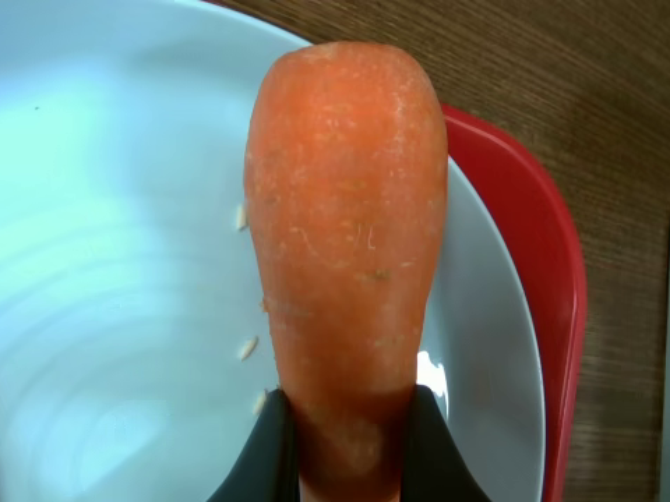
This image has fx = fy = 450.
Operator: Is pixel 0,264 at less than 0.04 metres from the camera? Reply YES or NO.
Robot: NO
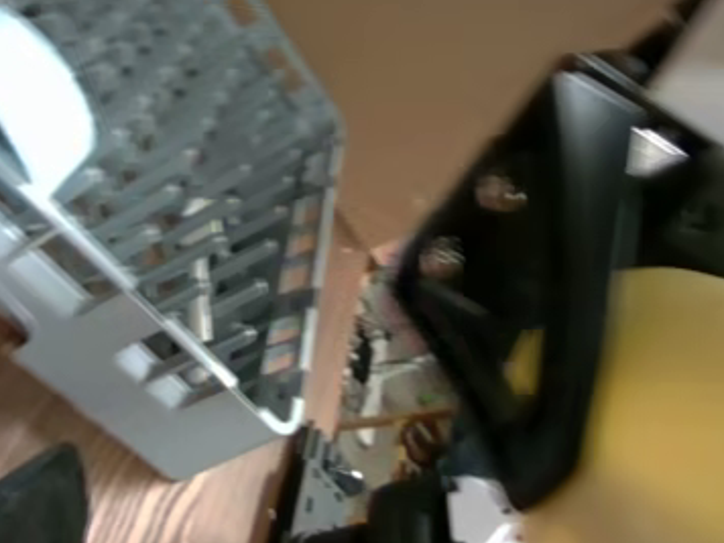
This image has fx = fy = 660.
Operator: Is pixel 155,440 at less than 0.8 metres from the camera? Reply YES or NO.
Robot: YES
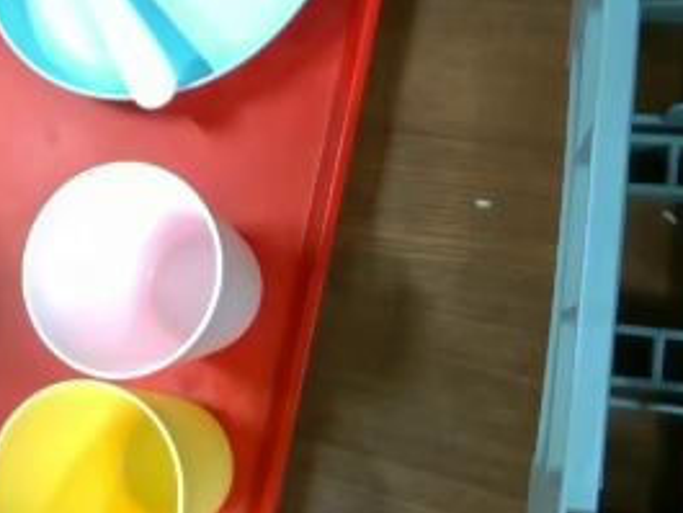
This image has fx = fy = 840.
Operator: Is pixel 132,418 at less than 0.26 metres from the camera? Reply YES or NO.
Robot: NO
